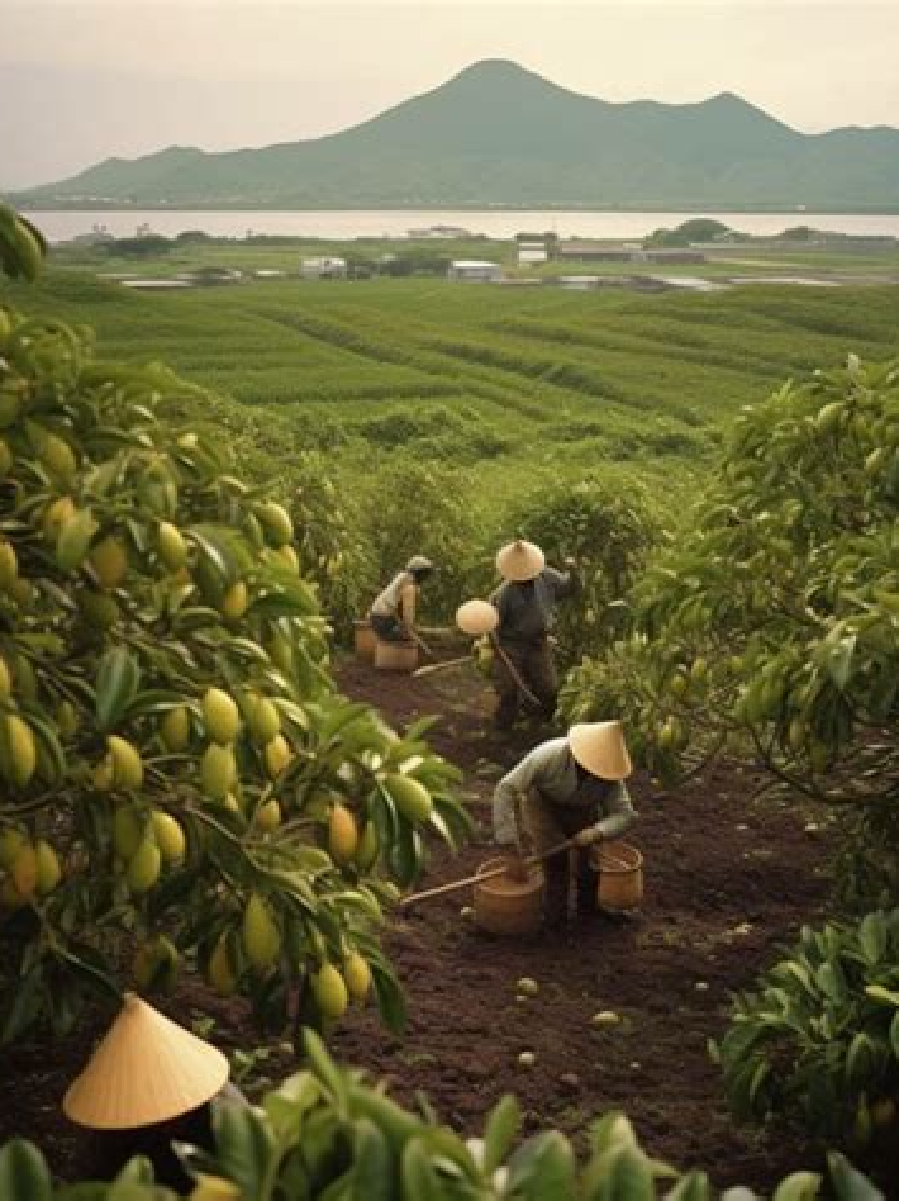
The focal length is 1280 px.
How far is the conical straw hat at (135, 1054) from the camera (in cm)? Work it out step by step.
Endpoints: (153, 1006), (80, 1127)
True size ≈ 24.2 cm
Size in the image = √((153 − 80)² + (1127 − 1006)²) = 141 px
Distance = focal length × true size ÷ size in the image = 1280 × 24.2 ÷ 141 = 219.7 cm
